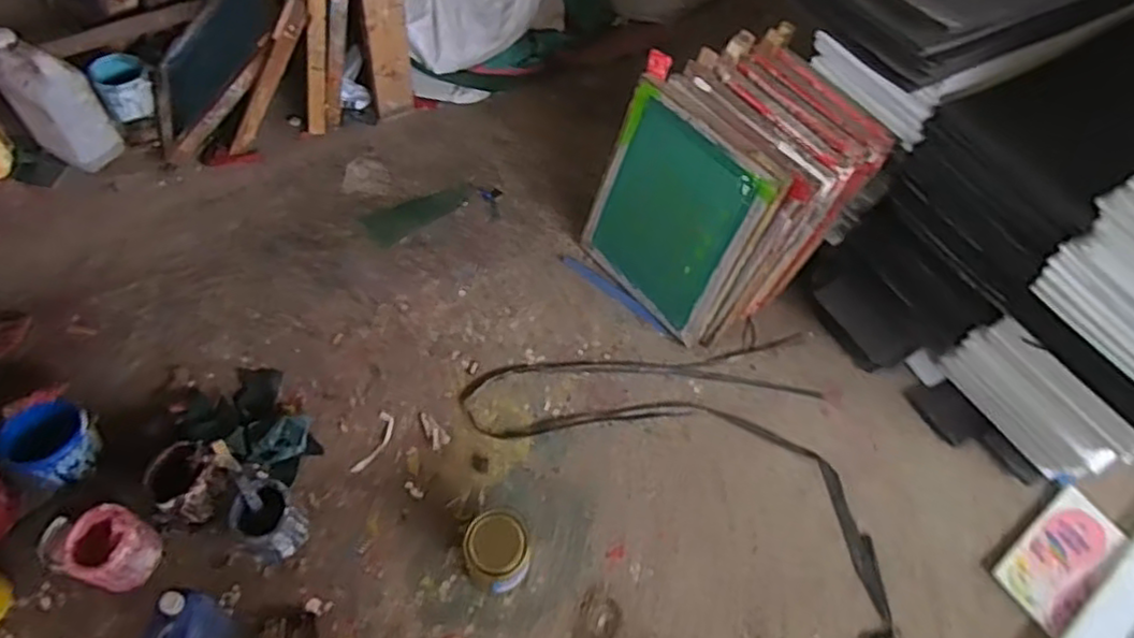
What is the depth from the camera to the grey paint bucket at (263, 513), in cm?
118.4
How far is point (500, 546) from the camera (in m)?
1.127
